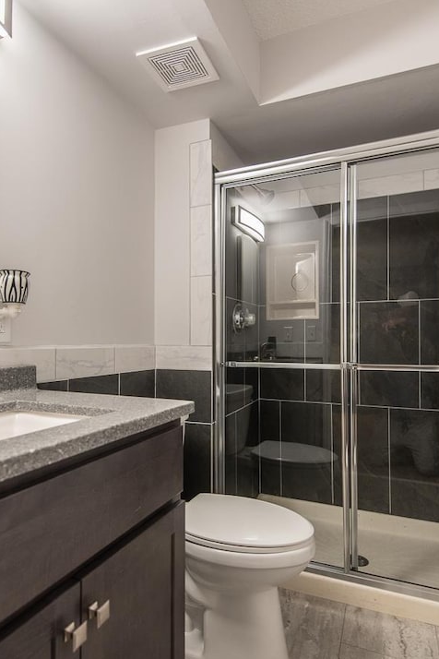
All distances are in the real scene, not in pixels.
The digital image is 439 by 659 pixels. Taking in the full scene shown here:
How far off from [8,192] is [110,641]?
1242mm

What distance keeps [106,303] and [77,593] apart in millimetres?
1241

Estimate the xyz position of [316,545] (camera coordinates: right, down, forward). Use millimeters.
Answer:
(431, 966, 1900)

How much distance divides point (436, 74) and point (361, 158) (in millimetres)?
420

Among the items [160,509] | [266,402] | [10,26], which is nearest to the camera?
[160,509]

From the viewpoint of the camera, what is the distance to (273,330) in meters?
2.07

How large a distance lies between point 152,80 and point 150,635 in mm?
1936

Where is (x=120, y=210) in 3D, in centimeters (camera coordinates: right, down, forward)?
(-45, -53, 189)

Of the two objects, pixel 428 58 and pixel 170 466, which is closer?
pixel 170 466

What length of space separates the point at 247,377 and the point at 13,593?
5.35ft

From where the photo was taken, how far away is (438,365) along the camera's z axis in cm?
181

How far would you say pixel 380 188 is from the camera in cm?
188

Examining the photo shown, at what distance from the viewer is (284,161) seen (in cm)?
198

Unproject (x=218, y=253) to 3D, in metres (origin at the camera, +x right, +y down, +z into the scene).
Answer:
(-0.01, -0.37, 2.10)

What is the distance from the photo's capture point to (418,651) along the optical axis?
1.48 meters

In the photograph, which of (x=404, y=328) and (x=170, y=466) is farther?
(x=404, y=328)

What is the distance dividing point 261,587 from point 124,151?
181 cm

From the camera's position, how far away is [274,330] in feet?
6.78

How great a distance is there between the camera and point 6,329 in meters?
1.26

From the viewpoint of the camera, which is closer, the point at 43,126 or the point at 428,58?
the point at 43,126

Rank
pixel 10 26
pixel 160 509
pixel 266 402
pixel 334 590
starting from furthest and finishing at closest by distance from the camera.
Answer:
pixel 266 402, pixel 334 590, pixel 10 26, pixel 160 509

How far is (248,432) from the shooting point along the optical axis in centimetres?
214

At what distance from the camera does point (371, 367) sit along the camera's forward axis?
1860mm
